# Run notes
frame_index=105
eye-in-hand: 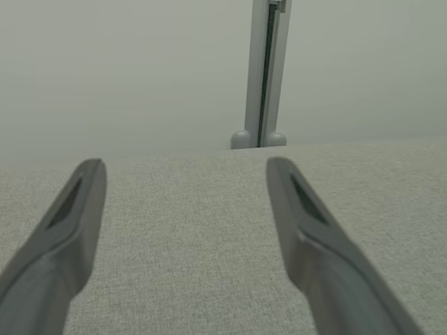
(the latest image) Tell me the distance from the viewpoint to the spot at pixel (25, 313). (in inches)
2.6
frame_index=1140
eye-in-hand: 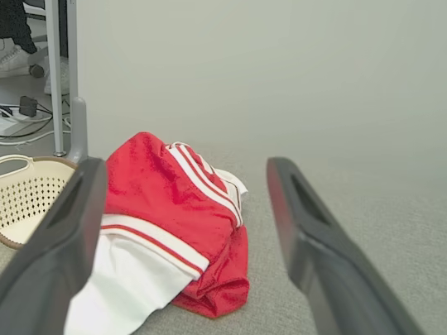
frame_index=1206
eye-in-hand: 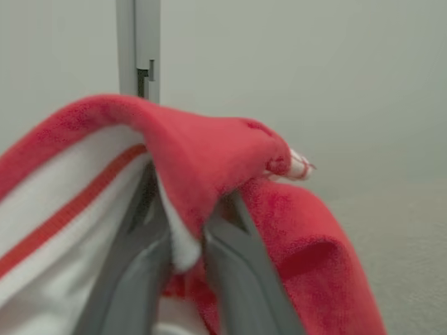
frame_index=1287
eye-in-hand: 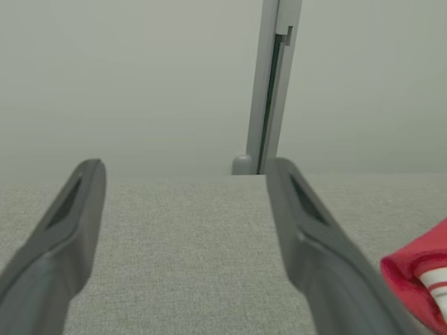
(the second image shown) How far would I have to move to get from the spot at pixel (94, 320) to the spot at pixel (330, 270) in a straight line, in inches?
9.2
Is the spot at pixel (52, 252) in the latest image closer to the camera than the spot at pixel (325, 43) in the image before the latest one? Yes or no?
yes
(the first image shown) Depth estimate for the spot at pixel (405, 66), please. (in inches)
31.1
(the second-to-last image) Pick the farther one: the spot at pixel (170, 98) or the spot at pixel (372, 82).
spot at pixel (372, 82)
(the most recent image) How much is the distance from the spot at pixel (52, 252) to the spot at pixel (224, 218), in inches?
13.5
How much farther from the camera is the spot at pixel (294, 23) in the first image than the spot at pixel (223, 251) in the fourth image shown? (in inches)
13.6
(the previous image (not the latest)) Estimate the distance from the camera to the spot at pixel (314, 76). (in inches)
30.8
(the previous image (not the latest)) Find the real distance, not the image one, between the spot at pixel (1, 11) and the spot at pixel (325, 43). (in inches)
21.6
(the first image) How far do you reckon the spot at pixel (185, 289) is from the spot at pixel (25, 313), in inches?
8.6
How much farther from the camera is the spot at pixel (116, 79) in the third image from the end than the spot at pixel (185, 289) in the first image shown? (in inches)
27.3
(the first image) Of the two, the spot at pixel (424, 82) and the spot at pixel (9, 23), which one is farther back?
spot at pixel (424, 82)
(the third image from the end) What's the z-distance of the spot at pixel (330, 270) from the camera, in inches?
2.9
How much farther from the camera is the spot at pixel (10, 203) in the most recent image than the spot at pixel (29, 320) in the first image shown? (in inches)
14.0
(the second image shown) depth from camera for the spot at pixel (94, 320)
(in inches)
10.5
